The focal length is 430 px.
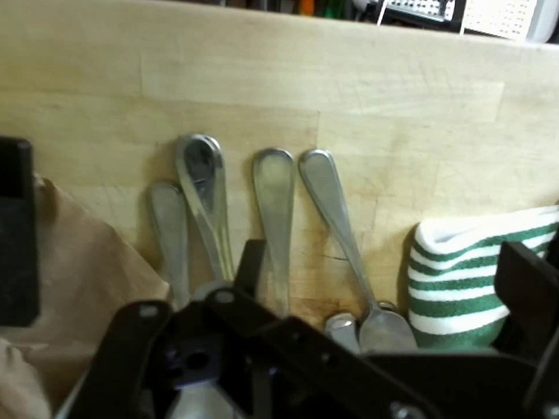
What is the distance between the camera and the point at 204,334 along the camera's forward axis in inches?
4.42

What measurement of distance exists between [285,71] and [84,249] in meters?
0.144

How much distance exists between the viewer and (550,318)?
0.122 meters

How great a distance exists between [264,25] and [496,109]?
0.456 ft

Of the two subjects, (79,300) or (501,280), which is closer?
(501,280)

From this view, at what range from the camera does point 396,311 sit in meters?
0.279

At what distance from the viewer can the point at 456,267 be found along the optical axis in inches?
9.96

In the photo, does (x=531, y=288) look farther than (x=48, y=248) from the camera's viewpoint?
No

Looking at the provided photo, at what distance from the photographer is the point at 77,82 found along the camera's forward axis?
0.694 ft

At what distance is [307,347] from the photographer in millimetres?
88

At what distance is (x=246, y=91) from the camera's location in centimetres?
22.1

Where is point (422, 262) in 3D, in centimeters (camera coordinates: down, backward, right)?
(3.2, -25.3, 8.6)

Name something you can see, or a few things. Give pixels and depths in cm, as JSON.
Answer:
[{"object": "green-striped towel", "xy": [453, 290], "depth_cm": 25.6}, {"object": "metal spoon", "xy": [342, 229], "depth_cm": 25.5}]

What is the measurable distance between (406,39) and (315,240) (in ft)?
0.397

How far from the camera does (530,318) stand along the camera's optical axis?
0.433ft

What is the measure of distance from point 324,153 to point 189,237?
3.55 inches

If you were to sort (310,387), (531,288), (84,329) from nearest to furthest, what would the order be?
(310,387), (531,288), (84,329)

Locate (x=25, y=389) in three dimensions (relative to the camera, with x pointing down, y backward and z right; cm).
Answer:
(9.9, -24.3, -14.0)
